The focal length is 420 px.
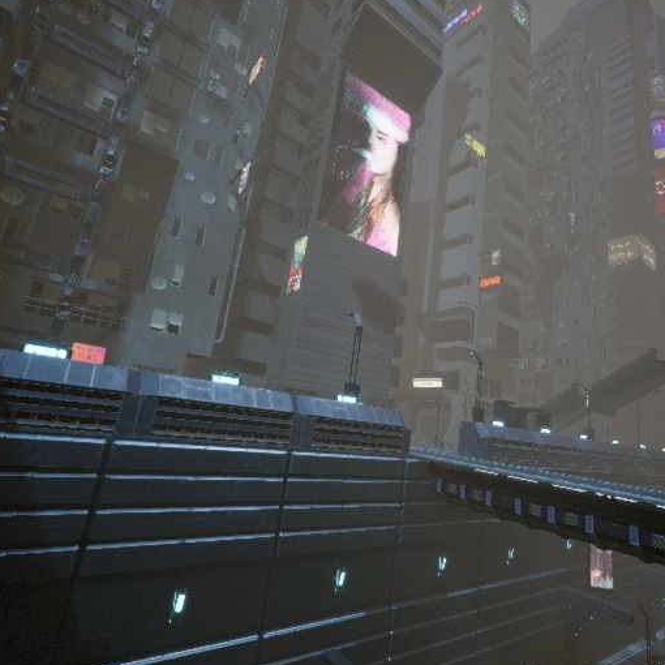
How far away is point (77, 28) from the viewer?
25.0 m

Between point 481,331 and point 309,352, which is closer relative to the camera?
point 309,352

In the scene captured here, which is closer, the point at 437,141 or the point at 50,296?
the point at 50,296

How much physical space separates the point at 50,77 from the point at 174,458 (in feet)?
76.6

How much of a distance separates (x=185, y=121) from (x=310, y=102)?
1251 cm

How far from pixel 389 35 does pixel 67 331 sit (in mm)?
32779

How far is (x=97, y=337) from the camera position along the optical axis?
79.1 ft

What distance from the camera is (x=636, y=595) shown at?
3107cm

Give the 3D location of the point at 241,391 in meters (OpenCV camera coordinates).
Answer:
(-3.35, 2.21, 16.11)

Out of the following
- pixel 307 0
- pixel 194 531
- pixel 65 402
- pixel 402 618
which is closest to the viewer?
pixel 65 402

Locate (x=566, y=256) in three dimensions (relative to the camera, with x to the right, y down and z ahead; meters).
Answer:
(36.74, -11.97, 62.31)

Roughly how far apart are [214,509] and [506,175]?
59.1m

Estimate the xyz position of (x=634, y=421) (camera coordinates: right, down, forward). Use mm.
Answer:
(56067, 16506, 74007)

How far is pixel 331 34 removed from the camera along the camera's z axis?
36.4 m

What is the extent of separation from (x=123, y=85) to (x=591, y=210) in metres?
71.4

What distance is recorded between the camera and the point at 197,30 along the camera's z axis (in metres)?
29.0

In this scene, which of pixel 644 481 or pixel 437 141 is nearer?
pixel 644 481

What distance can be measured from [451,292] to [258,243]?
1256 inches

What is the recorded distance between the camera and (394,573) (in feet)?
60.6

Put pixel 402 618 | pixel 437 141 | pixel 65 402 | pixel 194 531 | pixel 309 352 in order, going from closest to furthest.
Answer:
pixel 65 402 → pixel 194 531 → pixel 402 618 → pixel 309 352 → pixel 437 141

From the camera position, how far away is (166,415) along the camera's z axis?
14.4 meters

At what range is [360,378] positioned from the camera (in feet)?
105

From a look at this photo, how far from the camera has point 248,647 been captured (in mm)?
14545
